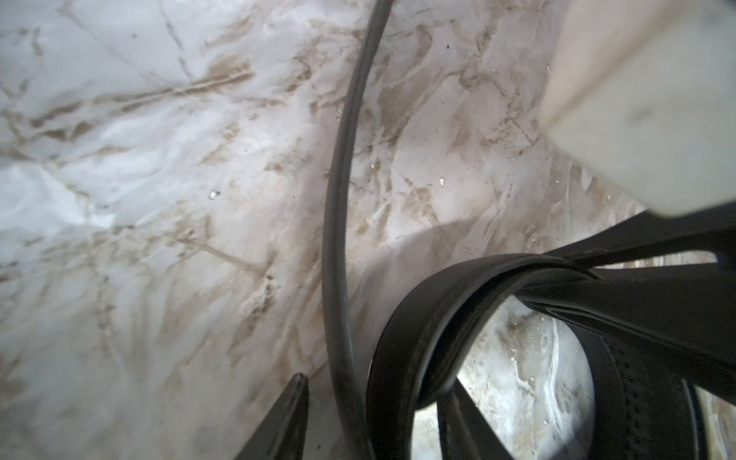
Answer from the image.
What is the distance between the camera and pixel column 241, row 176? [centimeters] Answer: 10.5 cm
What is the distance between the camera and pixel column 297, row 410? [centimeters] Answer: 7.8 cm
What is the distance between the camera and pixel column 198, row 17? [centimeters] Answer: 11.2 cm
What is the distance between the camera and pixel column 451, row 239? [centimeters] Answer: 12.5 cm
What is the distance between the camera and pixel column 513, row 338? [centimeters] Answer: 12.4 cm
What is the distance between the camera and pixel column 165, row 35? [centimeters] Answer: 10.7 cm
